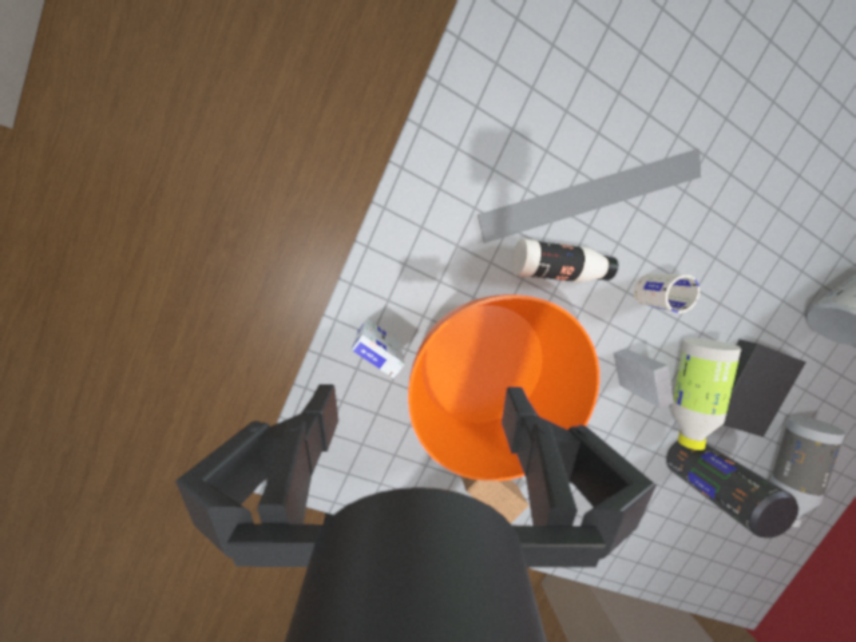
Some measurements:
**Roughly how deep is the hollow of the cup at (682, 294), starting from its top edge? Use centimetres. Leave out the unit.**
4.3

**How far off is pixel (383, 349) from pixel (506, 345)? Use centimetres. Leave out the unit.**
17.6

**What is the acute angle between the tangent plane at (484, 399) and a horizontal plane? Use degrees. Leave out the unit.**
0

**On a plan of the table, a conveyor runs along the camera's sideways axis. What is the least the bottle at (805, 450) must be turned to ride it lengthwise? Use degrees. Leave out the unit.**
89

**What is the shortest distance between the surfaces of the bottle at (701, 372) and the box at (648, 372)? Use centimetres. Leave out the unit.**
5.8

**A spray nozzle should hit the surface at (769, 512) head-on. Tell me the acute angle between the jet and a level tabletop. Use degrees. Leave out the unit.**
89

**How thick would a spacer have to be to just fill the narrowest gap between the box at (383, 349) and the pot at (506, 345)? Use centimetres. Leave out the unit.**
0.9

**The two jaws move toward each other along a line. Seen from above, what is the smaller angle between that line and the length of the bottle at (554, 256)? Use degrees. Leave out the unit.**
6

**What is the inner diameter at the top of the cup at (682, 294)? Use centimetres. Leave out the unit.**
4.1

